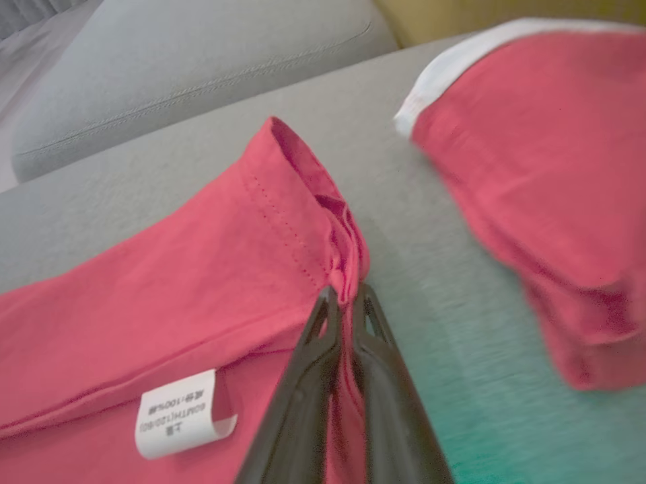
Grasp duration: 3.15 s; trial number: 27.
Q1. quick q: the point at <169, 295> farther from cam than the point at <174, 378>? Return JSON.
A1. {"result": true}

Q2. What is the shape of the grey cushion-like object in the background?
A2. It is a broad, flat form with a rounded corner.

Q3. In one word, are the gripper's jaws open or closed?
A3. Closed

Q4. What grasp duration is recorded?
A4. 3.15 s

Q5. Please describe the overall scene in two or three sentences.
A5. A dark gripper is pinching the edge of a red fabric item that bears a white label. Another red fabric item with a white edge lies to the right. Both rest on a grey surface, with a light grey cushion-like object behind them.

